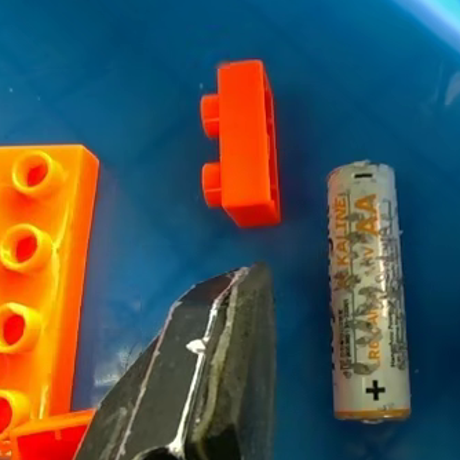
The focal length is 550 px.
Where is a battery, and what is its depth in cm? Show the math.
Location: (371, 375)
Endpoints: (361, 161), (372, 421)
Size in the image = √((372 - 361)² + (421 - 161)²) = 260 px
Actual size ≈ 4.7 cm
Distance = focal length × actual size / size in the image = 550 × 4.7 / 260 = 9.9 cm
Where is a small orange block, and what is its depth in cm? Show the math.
Location: (240, 182)
Endpoints: (232, 63), (243, 226)
Size in the image = √((243 - 232)² + (226 - 63)²) = 163 px
Actual size ≈ 3.3 cm
Distance = focal length × actual size / size in the image = 550 × 3.3 / 163 = 11.1 cm
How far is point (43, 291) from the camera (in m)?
0.103
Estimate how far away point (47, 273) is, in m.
0.104
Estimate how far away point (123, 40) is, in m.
0.130
